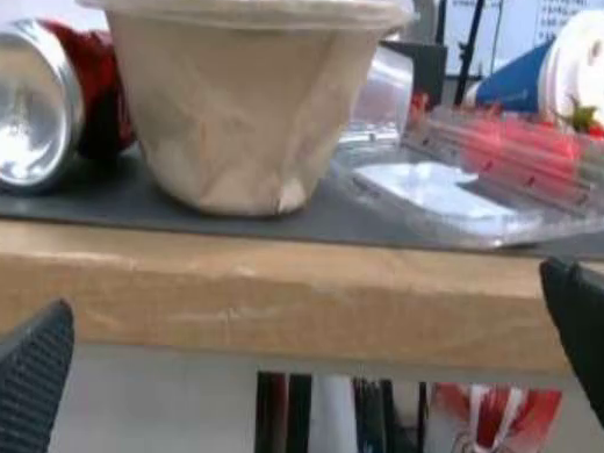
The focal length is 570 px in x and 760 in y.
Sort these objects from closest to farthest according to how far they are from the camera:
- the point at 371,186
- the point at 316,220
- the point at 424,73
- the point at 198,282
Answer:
the point at 198,282 → the point at 316,220 → the point at 371,186 → the point at 424,73

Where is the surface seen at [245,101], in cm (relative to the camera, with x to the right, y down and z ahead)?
(-1.9, -3.2, 19.3)

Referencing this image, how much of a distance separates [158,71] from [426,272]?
0.104 meters

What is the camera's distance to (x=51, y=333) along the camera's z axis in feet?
0.330

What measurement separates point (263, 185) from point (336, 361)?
0.194ft

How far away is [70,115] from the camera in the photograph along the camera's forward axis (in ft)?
0.710

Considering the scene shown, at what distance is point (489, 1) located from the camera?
255.6 cm

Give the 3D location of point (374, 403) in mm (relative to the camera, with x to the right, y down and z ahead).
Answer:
(198, 367, 1567)

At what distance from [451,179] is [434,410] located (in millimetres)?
1217

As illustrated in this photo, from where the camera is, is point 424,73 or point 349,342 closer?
point 349,342

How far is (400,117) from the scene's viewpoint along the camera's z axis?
1.296 feet

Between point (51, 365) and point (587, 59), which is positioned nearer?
point (51, 365)

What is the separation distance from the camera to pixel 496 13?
256.5cm

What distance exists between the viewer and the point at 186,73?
188 mm

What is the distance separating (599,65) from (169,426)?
0.701 meters

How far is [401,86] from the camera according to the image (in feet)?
1.308

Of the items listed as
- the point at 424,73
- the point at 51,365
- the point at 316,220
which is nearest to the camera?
the point at 51,365

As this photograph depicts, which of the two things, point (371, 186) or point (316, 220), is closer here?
point (316, 220)

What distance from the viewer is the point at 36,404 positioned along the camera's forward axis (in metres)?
0.094

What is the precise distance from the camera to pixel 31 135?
21.7 cm

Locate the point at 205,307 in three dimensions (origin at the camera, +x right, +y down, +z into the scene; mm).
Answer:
(-30, 19, 174)

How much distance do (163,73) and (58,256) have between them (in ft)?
0.193

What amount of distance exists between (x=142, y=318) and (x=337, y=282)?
0.201ft
